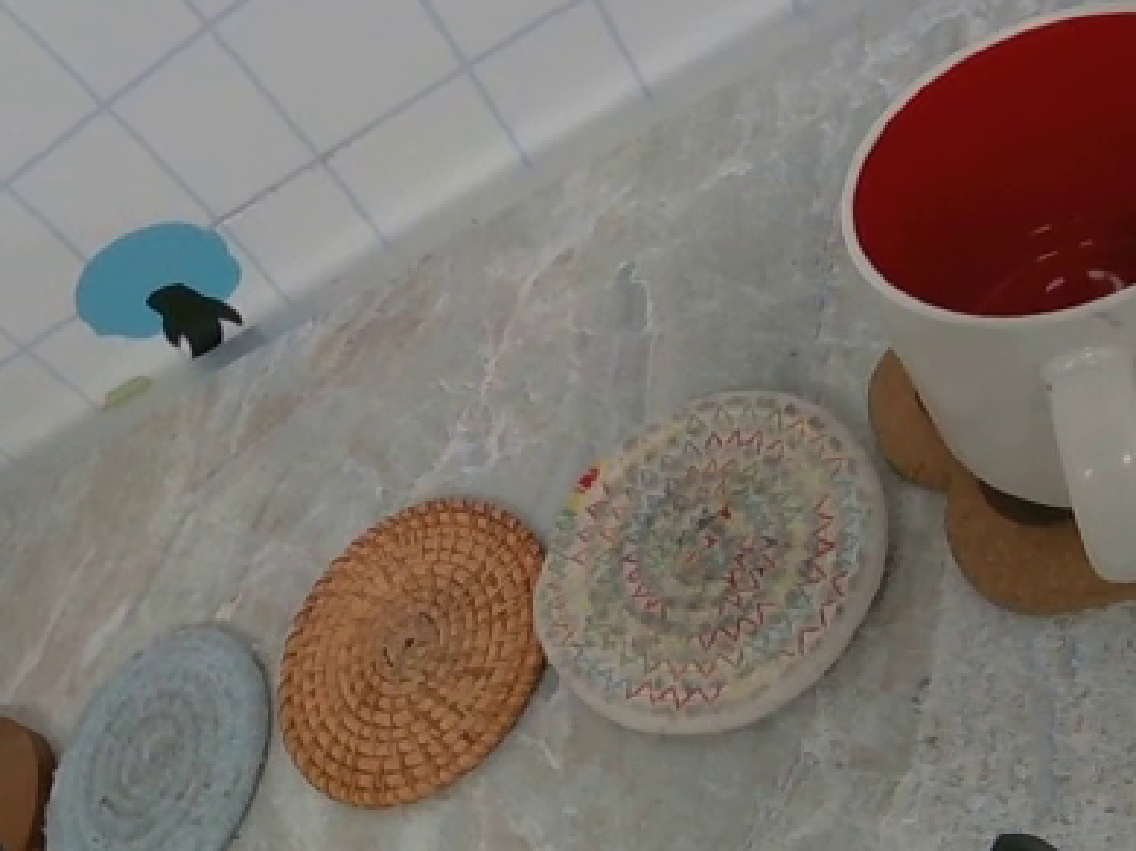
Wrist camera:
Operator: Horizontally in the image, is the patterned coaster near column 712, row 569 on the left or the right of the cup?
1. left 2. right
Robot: 1.
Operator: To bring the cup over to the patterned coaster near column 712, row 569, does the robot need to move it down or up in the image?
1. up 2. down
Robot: 2.
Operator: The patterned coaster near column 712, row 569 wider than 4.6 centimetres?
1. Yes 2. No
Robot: 1.
